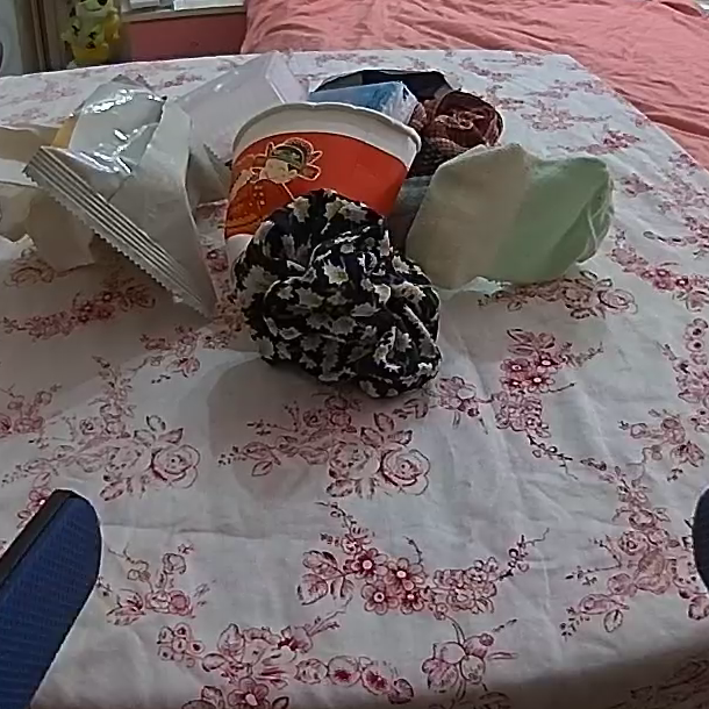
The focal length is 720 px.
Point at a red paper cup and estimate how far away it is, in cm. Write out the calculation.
Position in the image: (295, 149)
Edges: (230, 190), (416, 134)
Size in the image = sqrt((416 - 230)^2 + (190 - 134)^2) = 194 px
Actual size: about 8.9 cm
Distance = focal length * actual size / size in the image = 720 * 8.9 / 194 = 33.0 cm
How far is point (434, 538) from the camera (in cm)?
21.2
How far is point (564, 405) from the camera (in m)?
0.26
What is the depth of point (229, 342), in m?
0.29
